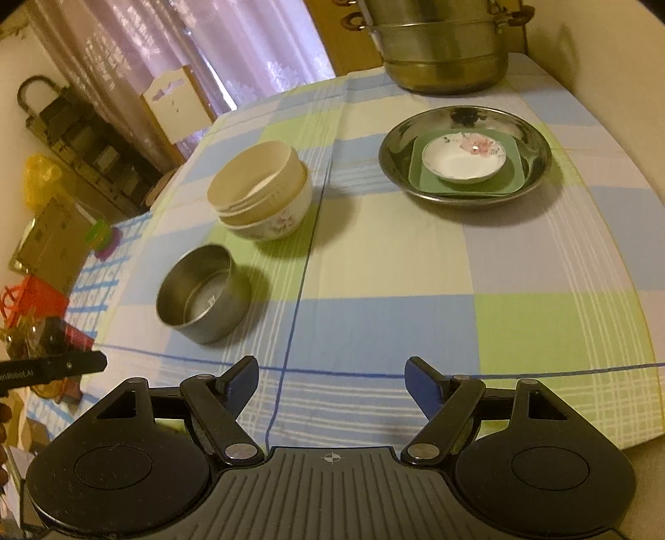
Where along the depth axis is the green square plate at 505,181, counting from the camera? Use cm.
30.6 cm
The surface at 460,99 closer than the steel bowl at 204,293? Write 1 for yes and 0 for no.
0
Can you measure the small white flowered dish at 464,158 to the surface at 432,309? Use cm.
21.9 cm
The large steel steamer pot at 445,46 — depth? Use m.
0.367 m
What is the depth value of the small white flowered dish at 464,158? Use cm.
35.0 cm
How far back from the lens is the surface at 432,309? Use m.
0.267 m
